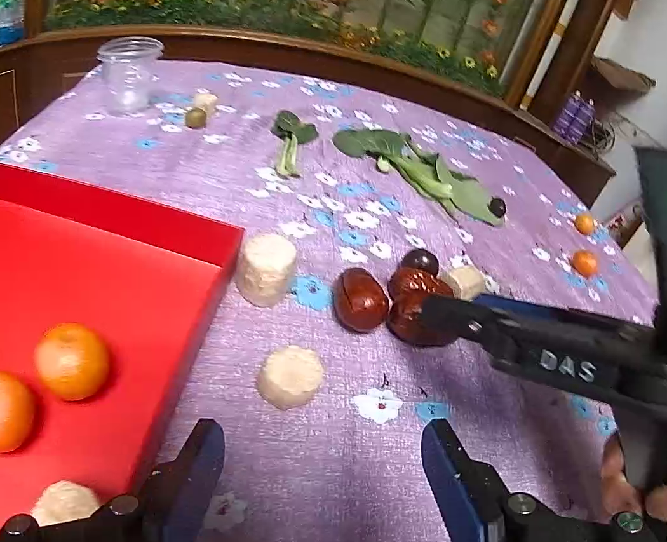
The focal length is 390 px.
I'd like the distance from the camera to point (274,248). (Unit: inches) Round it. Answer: 9 in
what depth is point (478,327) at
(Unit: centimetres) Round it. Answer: 17 cm
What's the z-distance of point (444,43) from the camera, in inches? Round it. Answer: 50 in
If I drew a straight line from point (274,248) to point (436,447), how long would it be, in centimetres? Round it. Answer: 16 cm
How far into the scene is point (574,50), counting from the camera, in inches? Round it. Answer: 49 in
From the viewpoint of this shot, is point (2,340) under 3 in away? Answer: no
